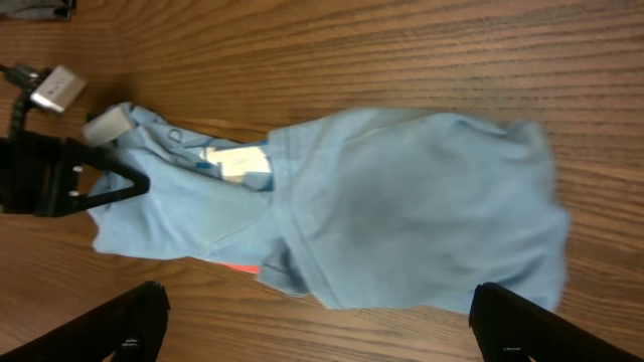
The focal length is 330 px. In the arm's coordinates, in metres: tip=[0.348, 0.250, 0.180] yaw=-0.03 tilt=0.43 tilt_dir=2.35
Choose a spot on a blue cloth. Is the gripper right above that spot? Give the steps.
Blue cloth: at (410, 212)
Where the gripper would land: (389, 196)
Error right in the picture ≈ 0.016 m
Error up in the picture ≈ -0.013 m
Picture right, in the arm's axes = (cos(yaw), sin(yaw)) = (cos(-0.03), sin(-0.03)) = (1.000, -0.030)
Picture up, in the arm's axes = (-sin(yaw), cos(yaw)) = (0.030, 1.000)
Move = error right · picture right + error up · picture up = 0.016 · (1.000, -0.030) + (-0.013) · (0.030, 1.000) = (0.016, -0.013) m
Target = tip + move = (0.348, 0.250) + (0.016, -0.013) = (0.364, 0.237) m
Length of the move = √(0.016² + (-0.013)²) = 0.021 m
Lined up (within 0.02 m)? 0.021 ≥ 0.02, so no
